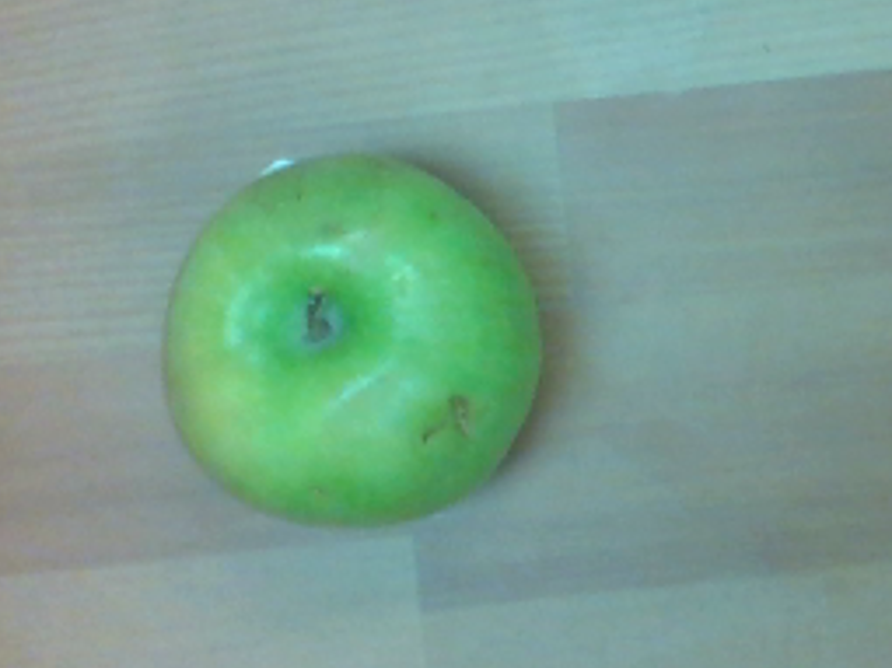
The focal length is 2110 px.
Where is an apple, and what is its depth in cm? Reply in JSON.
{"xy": [351, 340], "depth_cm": 37.5}
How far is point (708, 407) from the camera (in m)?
0.431
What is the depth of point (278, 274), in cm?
37.7
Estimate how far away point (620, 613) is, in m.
0.430
